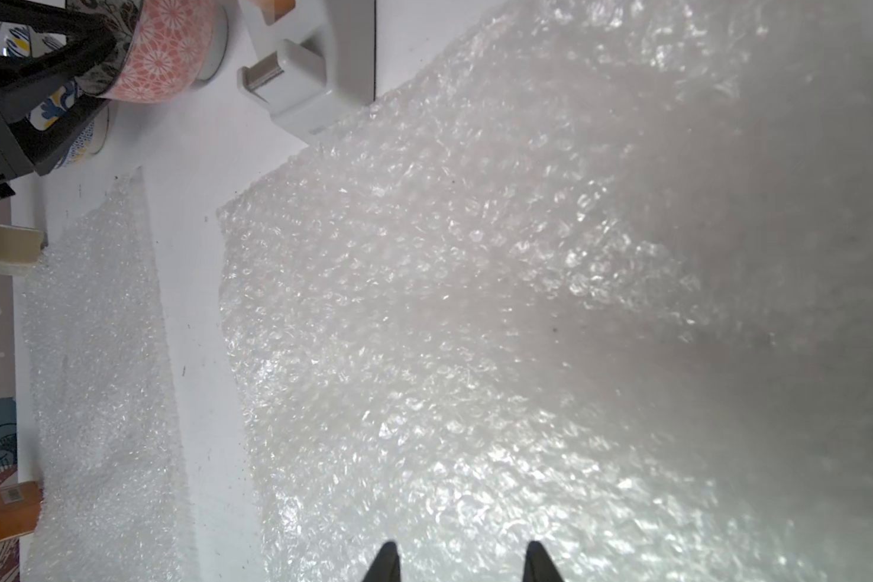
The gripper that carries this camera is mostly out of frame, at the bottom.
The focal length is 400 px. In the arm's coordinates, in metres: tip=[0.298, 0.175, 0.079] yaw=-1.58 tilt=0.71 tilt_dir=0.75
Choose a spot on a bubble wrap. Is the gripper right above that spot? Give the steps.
Bubble wrap: at (572, 323)
Where the gripper would land: (552, 482)
Gap right in the image ≈ 0.008 m
Gap up in the image ≈ 0.057 m
Image right, in the arm's axes = (cos(yaw), sin(yaw)) = (cos(-1.58), sin(-1.58)) = (-0.009, -1.000)
Image up, in the arm's axes = (-sin(yaw), cos(yaw)) = (1.000, -0.009)
Move = gap right × image right + gap up × image up = 0.008 × (-0.009, -1.000) + 0.057 × (1.000, -0.009) = (0.057, -0.009) m
Target = tip + move = (0.298, 0.175) + (0.057, -0.009) = (0.355, 0.166) m
Distance to move = √(0.057² + (-0.009)²) = 0.058 m
Lined up (within 0.02 m)? 0.058 ≥ 0.02, so no
